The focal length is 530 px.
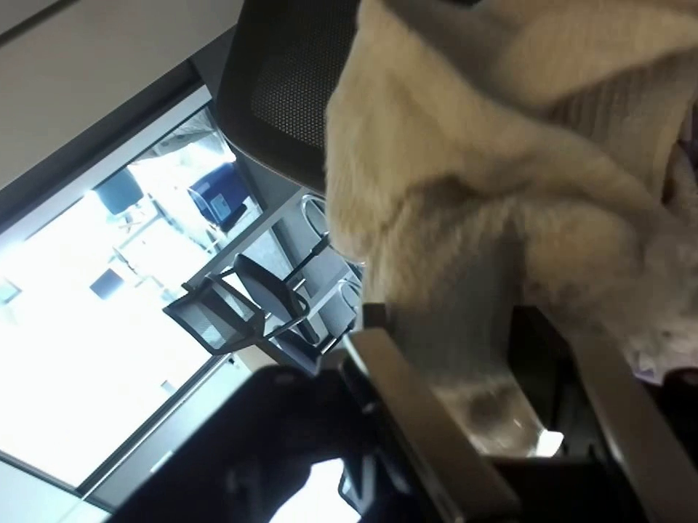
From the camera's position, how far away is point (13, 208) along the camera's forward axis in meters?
2.732

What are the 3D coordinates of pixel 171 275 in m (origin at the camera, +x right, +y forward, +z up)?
(-1.325, 3.985, -0.106)

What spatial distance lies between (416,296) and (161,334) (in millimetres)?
4213

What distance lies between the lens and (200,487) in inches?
3.36

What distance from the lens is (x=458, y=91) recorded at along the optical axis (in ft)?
0.453

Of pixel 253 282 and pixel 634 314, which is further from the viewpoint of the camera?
pixel 253 282

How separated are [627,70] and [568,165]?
0.102 ft

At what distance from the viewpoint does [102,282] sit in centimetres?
360.8

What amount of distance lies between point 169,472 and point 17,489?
426.0cm

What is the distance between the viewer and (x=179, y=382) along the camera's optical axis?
4.294m

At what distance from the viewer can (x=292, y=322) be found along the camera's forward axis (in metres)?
2.522

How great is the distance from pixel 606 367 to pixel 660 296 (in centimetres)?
4.7

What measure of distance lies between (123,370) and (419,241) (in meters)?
4.211

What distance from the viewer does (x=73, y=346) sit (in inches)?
141.33

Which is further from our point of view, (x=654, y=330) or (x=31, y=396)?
(x=31, y=396)

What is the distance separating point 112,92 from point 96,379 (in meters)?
3.698

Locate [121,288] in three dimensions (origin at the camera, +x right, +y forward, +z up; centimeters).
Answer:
(-158.0, 372.2, -18.5)

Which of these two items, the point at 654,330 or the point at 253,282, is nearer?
the point at 654,330

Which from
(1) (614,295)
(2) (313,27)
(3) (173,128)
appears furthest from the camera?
(3) (173,128)

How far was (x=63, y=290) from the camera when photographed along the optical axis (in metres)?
3.430

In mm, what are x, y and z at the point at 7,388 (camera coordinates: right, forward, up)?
(-2138, 3356, -801)

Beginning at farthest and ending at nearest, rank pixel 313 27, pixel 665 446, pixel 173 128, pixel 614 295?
1. pixel 173 128
2. pixel 313 27
3. pixel 614 295
4. pixel 665 446

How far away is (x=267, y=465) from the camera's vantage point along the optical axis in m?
0.108
